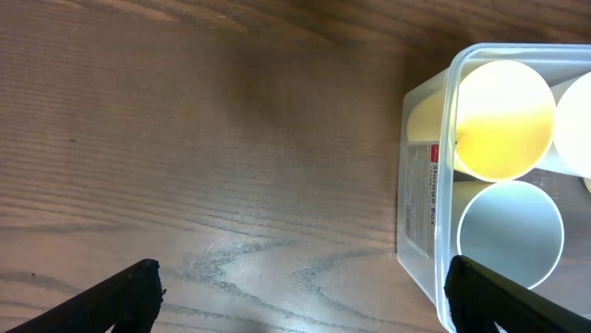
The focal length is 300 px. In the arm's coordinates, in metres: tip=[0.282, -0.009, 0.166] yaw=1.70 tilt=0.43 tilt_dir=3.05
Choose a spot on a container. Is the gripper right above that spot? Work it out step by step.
Container: pixel (560, 61)
Spot straight below the gripper: (277, 196)
Error right in the image ≈ 0.179 m
Error up in the image ≈ 0.101 m
Image right, in the arm's axes = (cos(yaw), sin(yaw)) = (cos(1.70), sin(1.70)) = (-0.129, 0.992)
Image up, in the arm's axes = (-sin(yaw), cos(yaw)) = (-0.992, -0.129)
Move = error right * image right + error up * image up = 0.179 * (-0.129, 0.992) + 0.101 * (-0.992, -0.129) = (-0.123, 0.165) m
Goal = tip + move = (0.282, -0.009) + (-0.123, 0.165) = (0.159, 0.156) m
Distance to move = sqrt((-0.123)^2 + 0.165^2) = 0.206 m
Lined up (within 0.02 m)? 0.206 >= 0.02, so no
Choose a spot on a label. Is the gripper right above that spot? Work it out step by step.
Label: pixel (421, 153)
Spot straight below the gripper: (277, 196)
Error right in the image ≈ 0.106 m
Error up in the image ≈ 0.040 m
Image right, in the arm's axes = (cos(yaw), sin(yaw)) = (cos(1.70), sin(1.70)) = (-0.129, 0.992)
Image up, in the arm's axes = (-sin(yaw), cos(yaw)) = (-0.992, -0.129)
Move = error right * image right + error up * image up = 0.106 * (-0.129, 0.992) + 0.040 * (-0.992, -0.129) = (-0.053, 0.100) m
Goal = tip + move = (0.282, -0.009) + (-0.053, 0.100) = (0.229, 0.091) m
Distance to move = sqrt((-0.053)^2 + 0.100^2) = 0.113 m
Lined up (within 0.02 m)? 0.113 >= 0.02, so no
